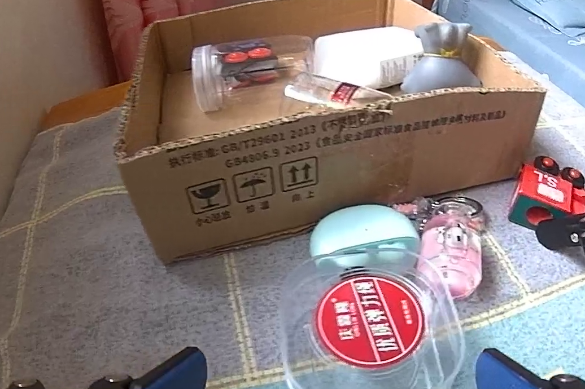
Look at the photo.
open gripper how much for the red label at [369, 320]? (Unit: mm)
44 mm
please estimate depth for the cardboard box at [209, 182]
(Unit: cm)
20.0 cm
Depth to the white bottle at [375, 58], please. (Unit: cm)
30.2 cm
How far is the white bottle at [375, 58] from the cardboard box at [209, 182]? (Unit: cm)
18.0 cm
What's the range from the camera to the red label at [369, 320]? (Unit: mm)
168 mm
